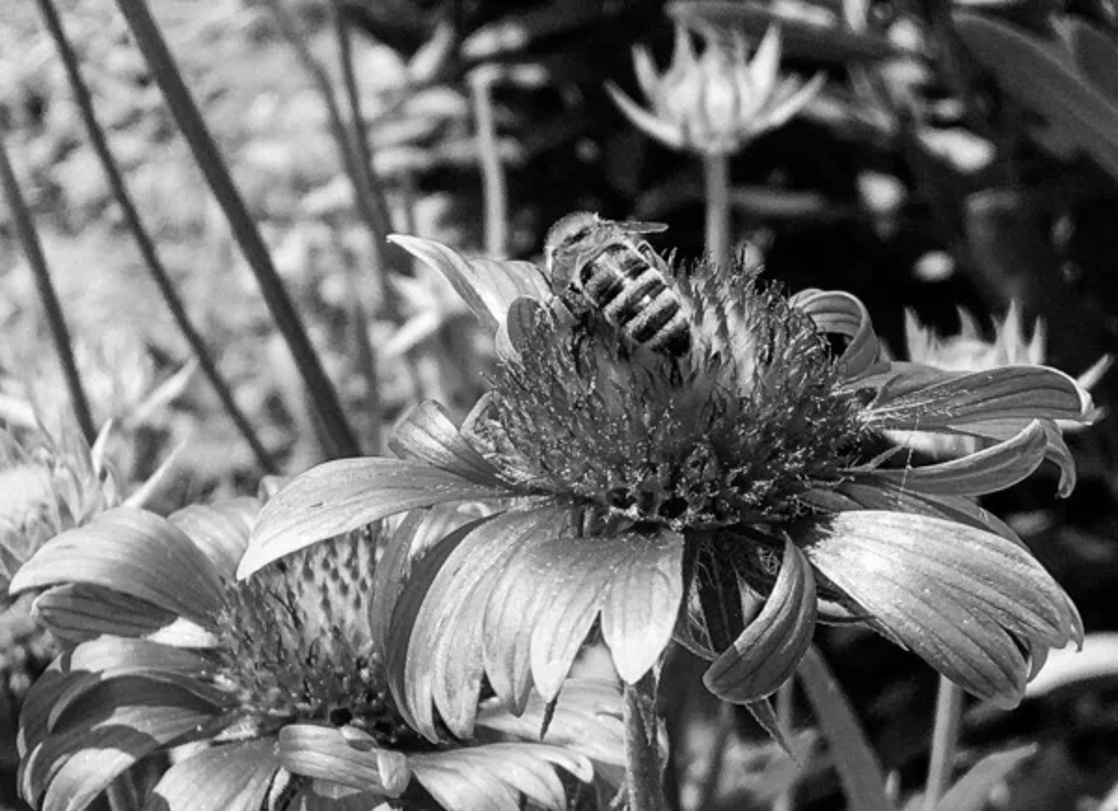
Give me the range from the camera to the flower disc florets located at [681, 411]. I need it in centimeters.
18.9 centimeters
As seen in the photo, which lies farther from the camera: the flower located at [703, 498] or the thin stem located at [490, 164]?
The thin stem
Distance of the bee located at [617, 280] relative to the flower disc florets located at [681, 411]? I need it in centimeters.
1.0 centimeters
